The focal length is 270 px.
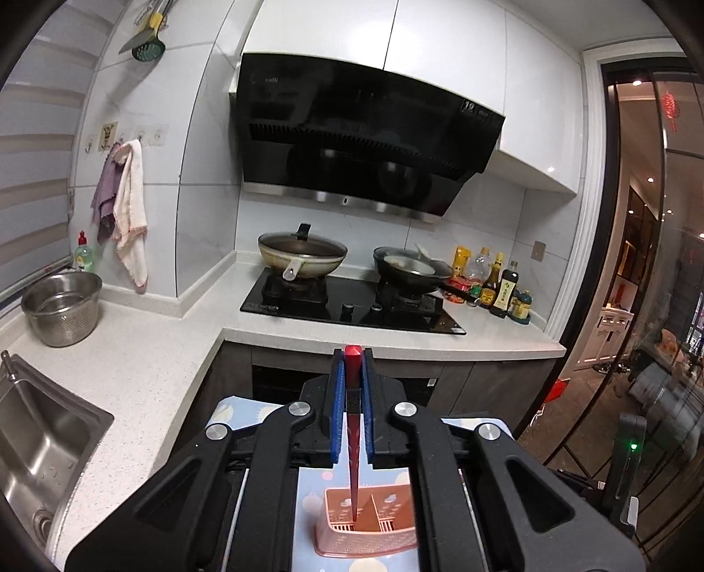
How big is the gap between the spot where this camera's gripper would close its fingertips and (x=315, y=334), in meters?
0.61

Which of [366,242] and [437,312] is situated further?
[366,242]

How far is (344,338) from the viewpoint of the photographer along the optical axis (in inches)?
28.94

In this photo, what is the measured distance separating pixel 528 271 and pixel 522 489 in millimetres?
1444

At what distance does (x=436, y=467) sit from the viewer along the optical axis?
55 millimetres

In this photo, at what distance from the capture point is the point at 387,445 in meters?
0.07

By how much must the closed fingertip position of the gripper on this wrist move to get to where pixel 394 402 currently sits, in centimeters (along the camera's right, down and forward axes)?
(1.5, 0.5, -4.5)

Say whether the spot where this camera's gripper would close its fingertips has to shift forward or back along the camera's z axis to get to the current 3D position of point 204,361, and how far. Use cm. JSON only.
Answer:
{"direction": "forward", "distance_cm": 38.3}

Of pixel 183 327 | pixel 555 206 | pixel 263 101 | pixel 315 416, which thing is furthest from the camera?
pixel 555 206

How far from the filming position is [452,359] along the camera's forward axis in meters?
0.78

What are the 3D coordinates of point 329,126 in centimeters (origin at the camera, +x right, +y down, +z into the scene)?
(-7.4, -50.3, 74.8)

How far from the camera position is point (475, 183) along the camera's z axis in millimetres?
1196

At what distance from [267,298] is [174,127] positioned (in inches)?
23.47

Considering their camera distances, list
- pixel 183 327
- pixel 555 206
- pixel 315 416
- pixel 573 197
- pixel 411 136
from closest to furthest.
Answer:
pixel 315 416, pixel 183 327, pixel 411 136, pixel 573 197, pixel 555 206

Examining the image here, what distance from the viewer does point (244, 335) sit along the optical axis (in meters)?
0.67

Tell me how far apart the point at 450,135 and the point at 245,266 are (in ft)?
3.19

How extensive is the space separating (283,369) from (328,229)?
0.68m

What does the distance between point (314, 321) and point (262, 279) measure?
13.31 inches

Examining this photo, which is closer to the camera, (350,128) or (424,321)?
(350,128)

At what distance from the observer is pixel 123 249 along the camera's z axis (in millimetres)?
515

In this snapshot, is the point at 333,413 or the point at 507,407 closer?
the point at 333,413

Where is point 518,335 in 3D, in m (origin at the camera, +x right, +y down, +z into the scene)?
(0.690, 0.208, 0.964)

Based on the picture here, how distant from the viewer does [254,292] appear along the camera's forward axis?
877 mm

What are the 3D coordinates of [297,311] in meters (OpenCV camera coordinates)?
(-0.171, 0.080, 0.817)

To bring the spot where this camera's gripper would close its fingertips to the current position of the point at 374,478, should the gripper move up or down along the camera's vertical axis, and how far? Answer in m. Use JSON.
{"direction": "down", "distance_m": 0.303}

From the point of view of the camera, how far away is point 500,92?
0.69 meters

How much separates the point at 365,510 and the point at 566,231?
1.30m
